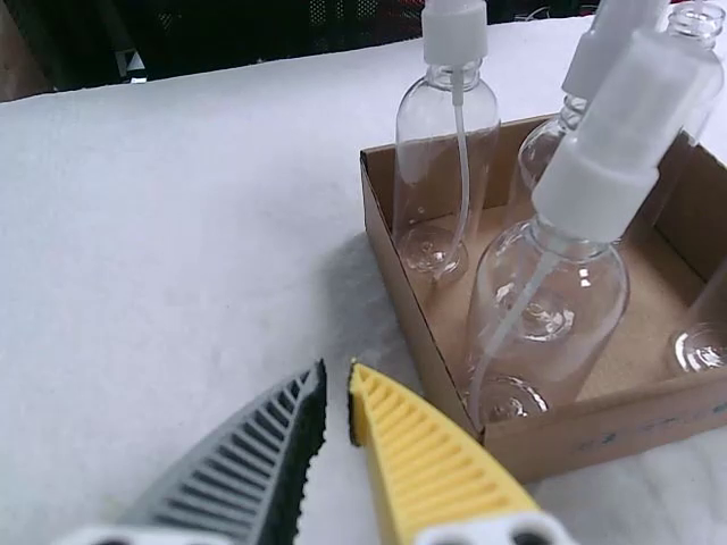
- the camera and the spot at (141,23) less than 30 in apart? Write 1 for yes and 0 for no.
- 1
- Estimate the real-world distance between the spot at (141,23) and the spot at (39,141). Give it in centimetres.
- 29.9 cm
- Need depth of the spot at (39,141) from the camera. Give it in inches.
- 15.1 in
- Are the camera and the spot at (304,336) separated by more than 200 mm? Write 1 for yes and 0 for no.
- 1
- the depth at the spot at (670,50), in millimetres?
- 103 mm
